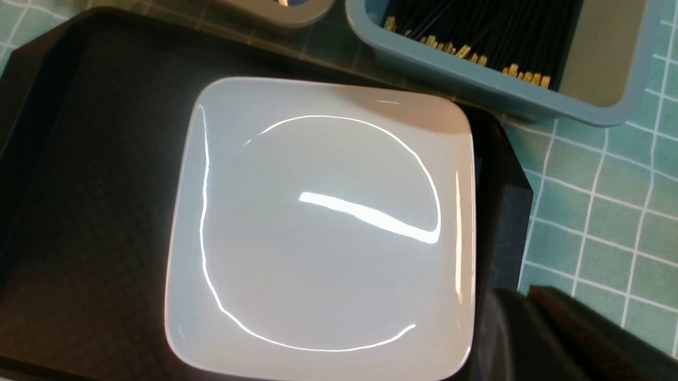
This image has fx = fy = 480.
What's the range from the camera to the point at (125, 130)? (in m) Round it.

The point at (125, 130) sits about 0.40 m away.

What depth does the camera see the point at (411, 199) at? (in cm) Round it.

40 cm, roughly.

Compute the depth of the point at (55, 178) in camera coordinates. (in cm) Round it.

39 cm.

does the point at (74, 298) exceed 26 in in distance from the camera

no

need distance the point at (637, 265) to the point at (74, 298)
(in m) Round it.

Roughly 0.47 m.

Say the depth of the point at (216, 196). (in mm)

Roughly 385 mm.

